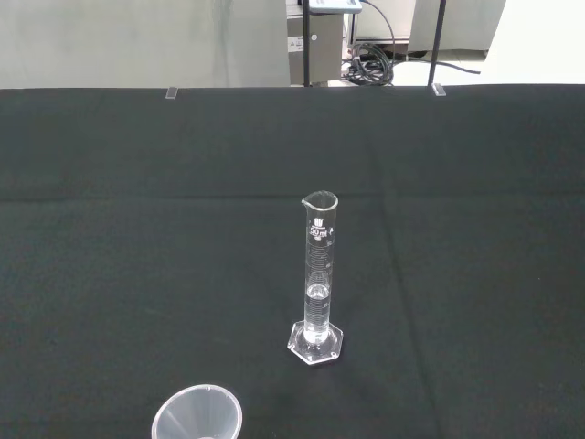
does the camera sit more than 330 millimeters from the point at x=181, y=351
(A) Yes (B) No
A
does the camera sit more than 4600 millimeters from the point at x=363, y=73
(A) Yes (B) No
B
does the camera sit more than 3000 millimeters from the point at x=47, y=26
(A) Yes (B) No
B
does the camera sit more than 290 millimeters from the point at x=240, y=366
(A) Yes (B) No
A
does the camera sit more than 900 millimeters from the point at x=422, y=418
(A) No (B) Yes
A
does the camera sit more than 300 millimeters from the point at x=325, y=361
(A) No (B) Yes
B
